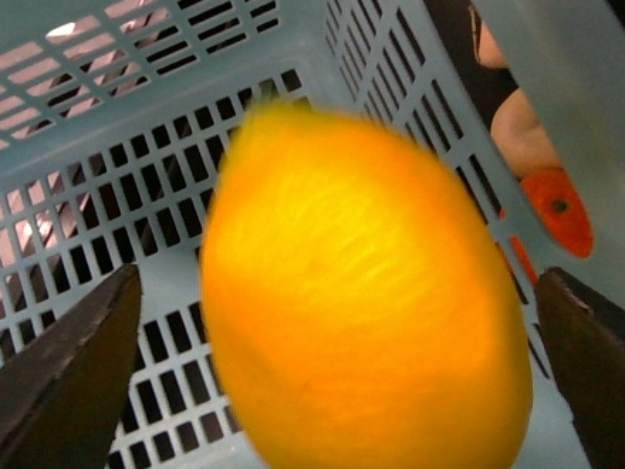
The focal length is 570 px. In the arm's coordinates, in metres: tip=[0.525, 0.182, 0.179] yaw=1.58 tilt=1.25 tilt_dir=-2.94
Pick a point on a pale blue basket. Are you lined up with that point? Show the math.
Pale blue basket: pixel (49, 27)
Going straight down, the gripper lands at: (332, 287)
Error right in the image ≈ -0.130 m
Error up in the image ≈ 0.152 m
Image right, in the arm's axes = (cos(yaw), sin(yaw)) = (cos(1.58), sin(1.58)) = (-0.009, 1.000)
Image up, in the arm's axes = (-sin(yaw), cos(yaw)) = (-1.000, -0.009)
Move = error right × image right + error up × image up = -0.130 × (-0.009, 1.000) + 0.152 × (-1.000, -0.009) = (-0.151, -0.131) m
Goal = tip + move = (0.525, 0.182) + (-0.151, -0.131) = (0.374, 0.051) m
Length of the move = √((-0.151)² + (-0.131)²) = 0.200 m
Lined up (within 0.02 m)? 0.200 ≥ 0.02, so no
